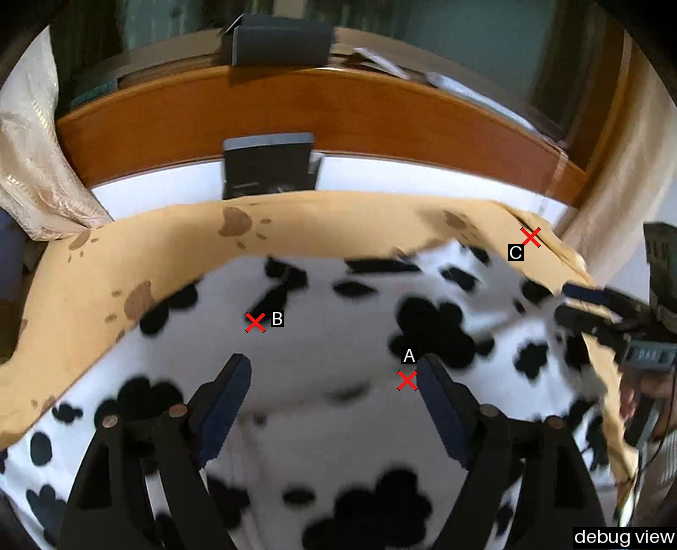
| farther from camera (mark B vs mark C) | mark C |
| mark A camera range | 16.0 cm |
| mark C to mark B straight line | 48.9 cm |
